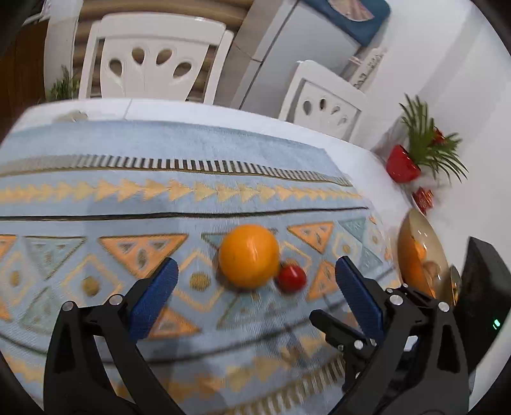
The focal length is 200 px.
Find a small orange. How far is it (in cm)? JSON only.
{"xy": [249, 250], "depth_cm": 14.7}
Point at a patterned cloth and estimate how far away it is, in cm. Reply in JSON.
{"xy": [89, 223], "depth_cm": 13.3}
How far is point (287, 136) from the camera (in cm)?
40.4
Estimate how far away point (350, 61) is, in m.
0.65
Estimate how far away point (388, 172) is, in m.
0.64
